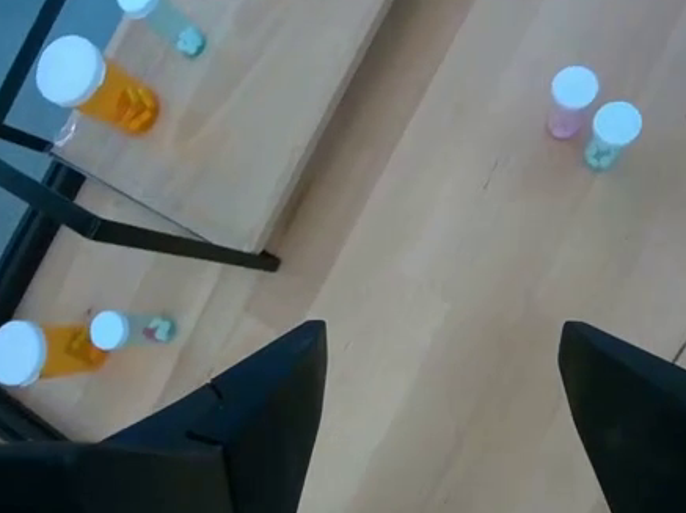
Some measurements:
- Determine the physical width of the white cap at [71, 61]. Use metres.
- 0.046 meters
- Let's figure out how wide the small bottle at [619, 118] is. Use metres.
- 0.023 meters
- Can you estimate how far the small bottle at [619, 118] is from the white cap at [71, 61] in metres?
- 0.341 meters
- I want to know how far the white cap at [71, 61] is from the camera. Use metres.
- 0.321 meters
